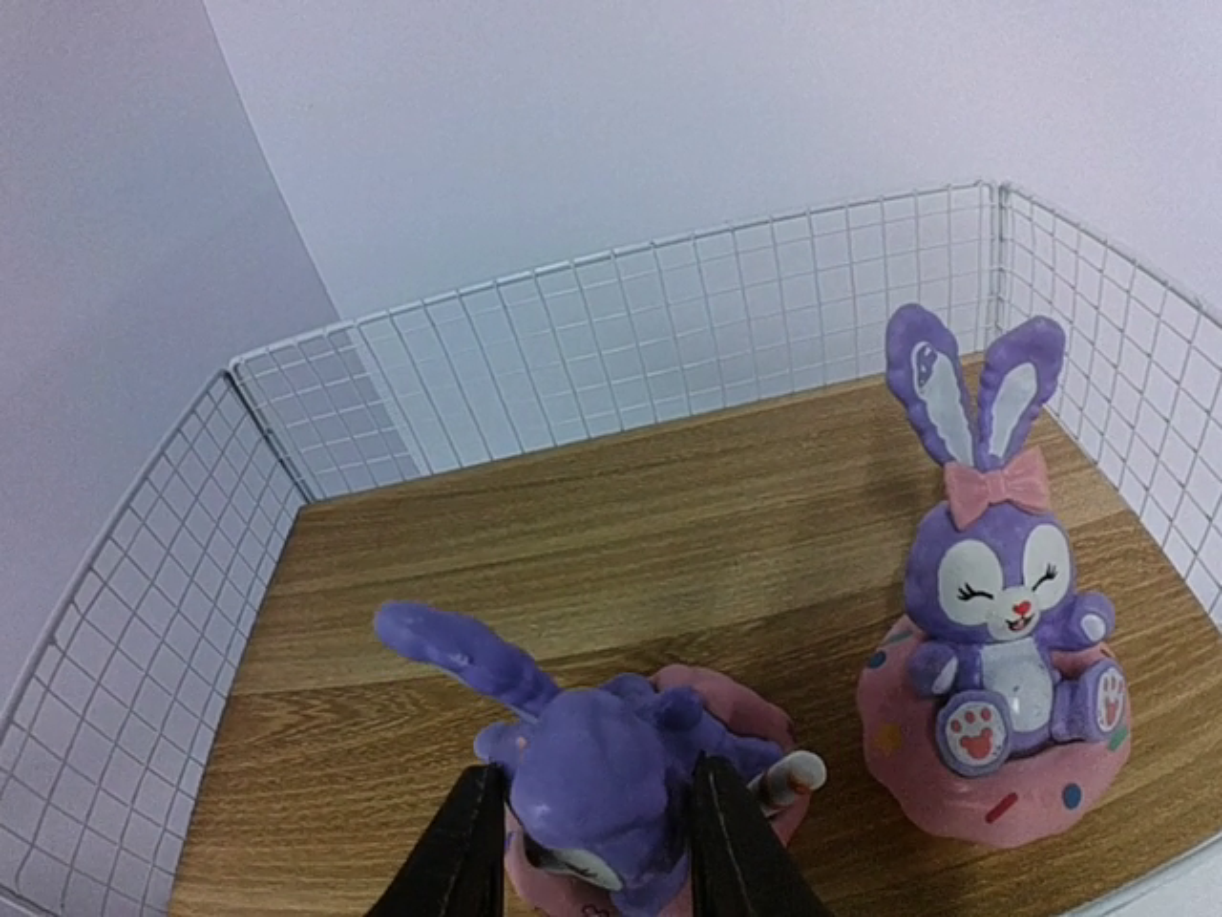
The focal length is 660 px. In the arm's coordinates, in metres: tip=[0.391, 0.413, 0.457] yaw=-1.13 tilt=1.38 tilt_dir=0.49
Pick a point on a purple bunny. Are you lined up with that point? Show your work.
Purple bunny: pixel (608, 761)
Where the gripper would land, going straight down: (593, 794)
Error right in the image ≈ 0.006 m
Error up in the image ≈ -0.002 m
Image right, in the arm's axes = (cos(yaw), sin(yaw)) = (cos(-1.13), sin(-1.13)) = (0.427, -0.904)
Image up, in the arm's axes = (-sin(yaw), cos(yaw)) = (0.904, 0.427)
Move = error right × image right + error up × image up = 0.006 × (0.427, -0.904) + (-0.002) × (0.904, 0.427) = (0.001, -0.006) m
Goal = tip + move = (0.391, 0.413) + (0.001, -0.006) = (0.392, 0.407) m
Distance to move = √(0.001² + (-0.006)²) = 0.006 m
Lined up (within 0.02 m)? 0.006 < 0.02, so yes
